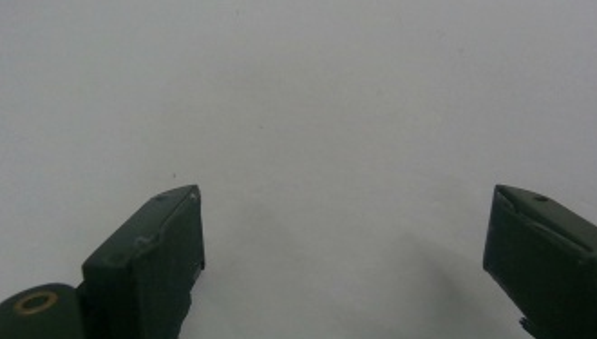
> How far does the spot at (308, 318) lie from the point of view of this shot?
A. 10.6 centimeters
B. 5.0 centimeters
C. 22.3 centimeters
A. 10.6 centimeters
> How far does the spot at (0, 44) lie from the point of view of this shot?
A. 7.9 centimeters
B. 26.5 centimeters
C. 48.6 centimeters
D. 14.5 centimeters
D. 14.5 centimeters
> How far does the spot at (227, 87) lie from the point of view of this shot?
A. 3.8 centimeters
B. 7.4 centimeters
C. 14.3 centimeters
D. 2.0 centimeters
C. 14.3 centimeters
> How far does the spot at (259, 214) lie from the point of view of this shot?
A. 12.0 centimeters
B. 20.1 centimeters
A. 12.0 centimeters
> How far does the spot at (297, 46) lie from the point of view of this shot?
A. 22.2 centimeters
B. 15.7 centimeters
B. 15.7 centimeters
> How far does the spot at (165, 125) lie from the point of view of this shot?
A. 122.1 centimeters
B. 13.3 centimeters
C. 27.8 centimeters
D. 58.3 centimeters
B. 13.3 centimeters
